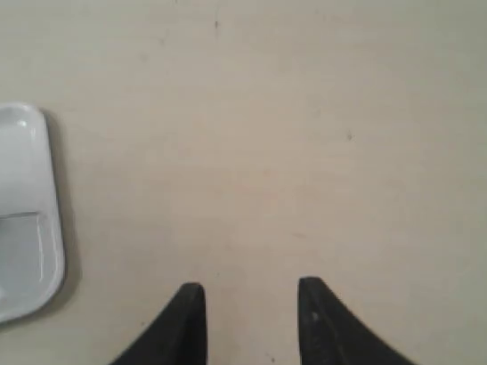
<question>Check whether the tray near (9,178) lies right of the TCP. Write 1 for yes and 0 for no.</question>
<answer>0</answer>
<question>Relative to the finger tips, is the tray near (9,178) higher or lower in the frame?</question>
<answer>higher</answer>
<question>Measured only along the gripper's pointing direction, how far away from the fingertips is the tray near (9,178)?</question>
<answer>9.3 in</answer>
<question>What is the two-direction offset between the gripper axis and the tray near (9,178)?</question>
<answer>left by 7.4 in, then down by 1.5 in</answer>
